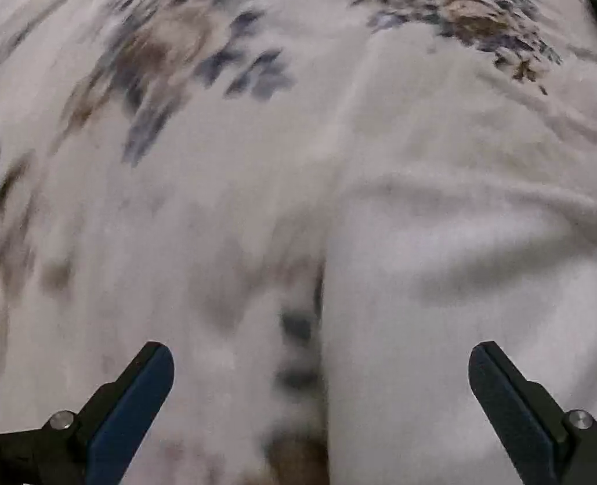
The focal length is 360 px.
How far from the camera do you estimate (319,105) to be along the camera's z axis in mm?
240

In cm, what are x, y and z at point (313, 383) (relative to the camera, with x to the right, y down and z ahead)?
(0.7, 7.8, 18.4)

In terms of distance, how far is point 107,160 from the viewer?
21.7 cm

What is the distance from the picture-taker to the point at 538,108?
25.6 centimetres

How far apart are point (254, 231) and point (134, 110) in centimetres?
13.5

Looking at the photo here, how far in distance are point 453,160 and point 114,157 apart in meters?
0.239

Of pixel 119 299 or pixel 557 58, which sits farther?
pixel 557 58

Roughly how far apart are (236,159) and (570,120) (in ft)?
1.019

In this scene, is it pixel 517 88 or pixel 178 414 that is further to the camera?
pixel 517 88

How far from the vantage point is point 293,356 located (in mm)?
188

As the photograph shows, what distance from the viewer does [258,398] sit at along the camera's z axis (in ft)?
0.588

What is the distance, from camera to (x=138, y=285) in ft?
0.637

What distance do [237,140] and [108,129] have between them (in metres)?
0.100

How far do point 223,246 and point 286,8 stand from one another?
229 millimetres

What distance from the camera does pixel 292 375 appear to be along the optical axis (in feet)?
0.606

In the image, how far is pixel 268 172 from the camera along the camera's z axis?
22.1cm

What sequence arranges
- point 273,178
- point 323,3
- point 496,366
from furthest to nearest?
point 323,3
point 273,178
point 496,366

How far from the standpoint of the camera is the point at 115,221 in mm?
205

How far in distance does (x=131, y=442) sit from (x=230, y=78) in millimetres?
243

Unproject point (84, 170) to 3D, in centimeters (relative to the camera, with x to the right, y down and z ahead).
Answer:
(-15.2, -4.9, 21.4)

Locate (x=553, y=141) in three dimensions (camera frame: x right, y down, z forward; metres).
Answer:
(0.224, -0.090, 0.244)

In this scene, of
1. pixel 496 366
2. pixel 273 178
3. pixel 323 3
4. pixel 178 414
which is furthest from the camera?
pixel 323 3

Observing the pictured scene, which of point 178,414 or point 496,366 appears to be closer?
point 496,366
